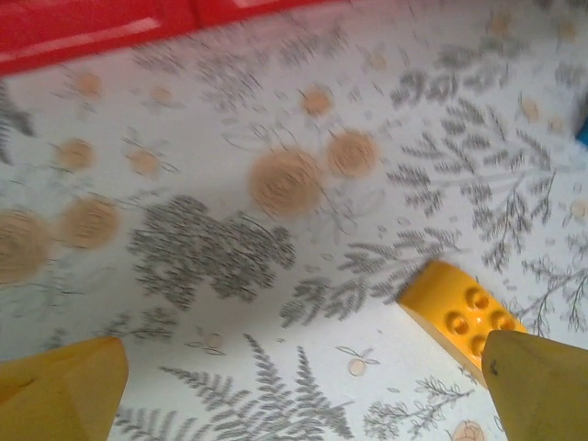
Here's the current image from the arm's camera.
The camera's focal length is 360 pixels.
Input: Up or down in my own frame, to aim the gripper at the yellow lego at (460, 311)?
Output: down
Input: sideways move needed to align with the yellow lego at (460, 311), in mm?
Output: 77 millimeters to the right
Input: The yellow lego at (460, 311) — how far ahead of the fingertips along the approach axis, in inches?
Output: approx. 2.6 inches
